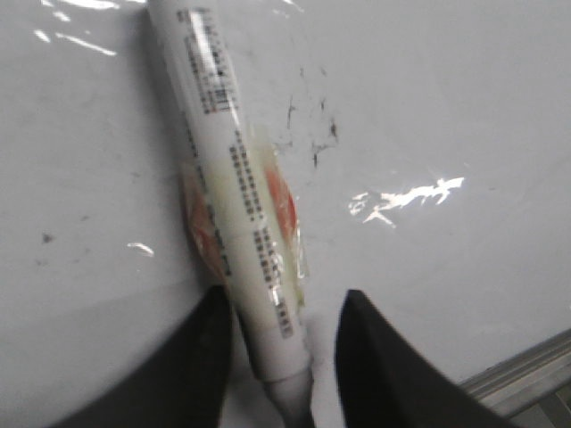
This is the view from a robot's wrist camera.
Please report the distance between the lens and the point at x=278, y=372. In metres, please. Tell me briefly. Looking through the camera, the point at x=278, y=372 is about 0.107 metres away.
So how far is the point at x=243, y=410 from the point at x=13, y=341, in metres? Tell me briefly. Going straight from the point at x=243, y=410 to the point at x=13, y=341 covers 0.069 metres.
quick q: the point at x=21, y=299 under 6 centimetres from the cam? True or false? False
